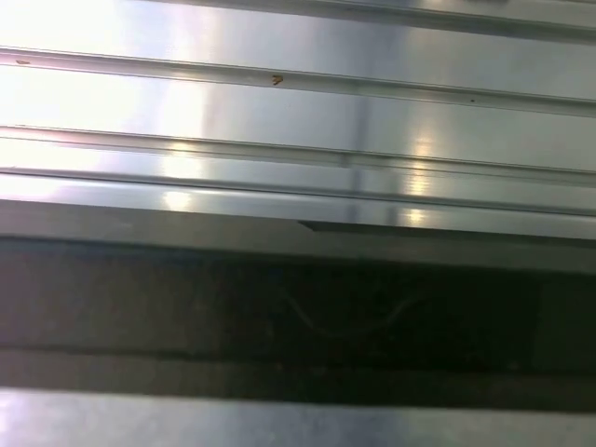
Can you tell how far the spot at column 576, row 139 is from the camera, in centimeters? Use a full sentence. From the lens, the spot at column 576, row 139 is about 21.3 centimeters away.
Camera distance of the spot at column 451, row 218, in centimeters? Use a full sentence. Looking through the camera, the spot at column 451, row 218 is about 21.8 centimeters away.
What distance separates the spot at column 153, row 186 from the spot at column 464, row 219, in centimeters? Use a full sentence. A string stretched from the spot at column 153, row 186 to the spot at column 464, row 219 would measure 18.2 centimeters.
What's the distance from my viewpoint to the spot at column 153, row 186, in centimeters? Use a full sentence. Along the camera's viewing axis, the spot at column 153, row 186 is 20.6 centimeters out.
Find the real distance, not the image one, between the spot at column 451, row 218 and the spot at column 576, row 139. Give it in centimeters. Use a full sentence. Measured point to point, the spot at column 451, row 218 and the spot at column 576, row 139 are 8.6 centimeters apart.
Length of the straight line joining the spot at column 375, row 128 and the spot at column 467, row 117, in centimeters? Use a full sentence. From the spot at column 375, row 128 to the spot at column 467, row 117 it is 5.3 centimeters.
